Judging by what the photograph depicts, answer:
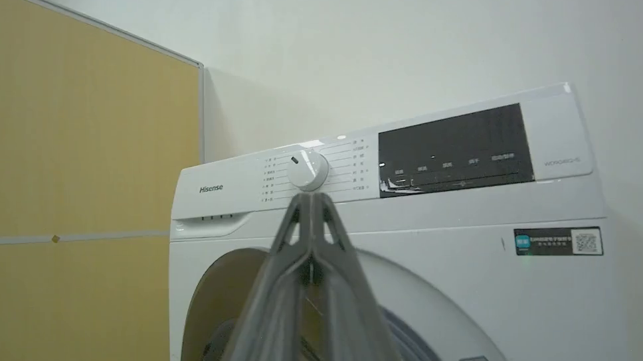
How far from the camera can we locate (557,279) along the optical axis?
0.296 m

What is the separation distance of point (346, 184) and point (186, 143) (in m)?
1.006

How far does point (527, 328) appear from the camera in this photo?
30.2 cm

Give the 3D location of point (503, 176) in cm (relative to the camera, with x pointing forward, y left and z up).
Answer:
(33.6, -18.4, 0.4)

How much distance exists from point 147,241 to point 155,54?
2.279 feet

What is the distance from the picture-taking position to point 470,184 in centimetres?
35.0

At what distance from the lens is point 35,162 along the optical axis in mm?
840

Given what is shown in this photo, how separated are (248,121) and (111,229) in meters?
0.587

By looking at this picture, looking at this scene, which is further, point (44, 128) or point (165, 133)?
point (165, 133)

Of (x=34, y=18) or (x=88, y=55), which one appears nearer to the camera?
(x=34, y=18)

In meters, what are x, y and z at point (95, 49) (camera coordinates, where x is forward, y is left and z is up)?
(1.018, 0.738, 0.429)

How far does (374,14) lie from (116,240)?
1072 millimetres

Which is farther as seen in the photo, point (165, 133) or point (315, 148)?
point (165, 133)

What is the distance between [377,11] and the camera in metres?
1.015

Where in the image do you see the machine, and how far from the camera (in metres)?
(467, 267), 0.337 metres

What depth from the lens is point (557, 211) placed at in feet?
1.000

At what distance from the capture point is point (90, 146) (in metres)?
0.962

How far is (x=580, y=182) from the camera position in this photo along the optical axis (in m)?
0.300
